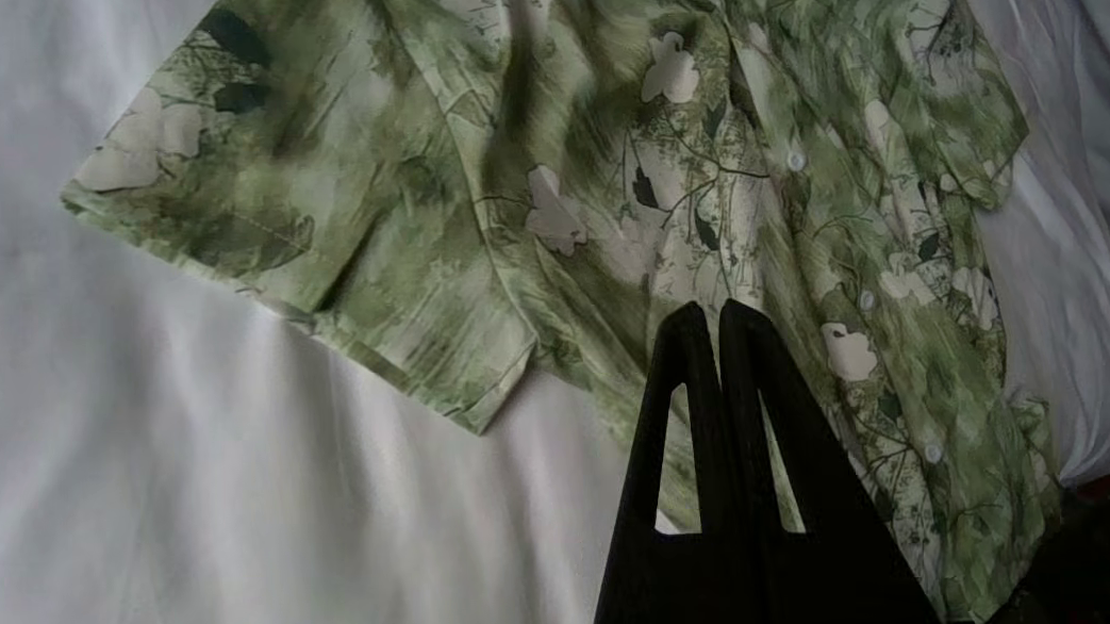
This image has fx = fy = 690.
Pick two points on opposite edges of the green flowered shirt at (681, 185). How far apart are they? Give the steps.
Real span ≈ 50.4 cm
Edges: (219, 2), (997, 310)
Apparent span = √((997 - 219)² + (310 - 2)²) = 837 px
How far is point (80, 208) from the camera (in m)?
0.256
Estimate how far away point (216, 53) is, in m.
0.280
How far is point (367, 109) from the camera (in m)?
0.309
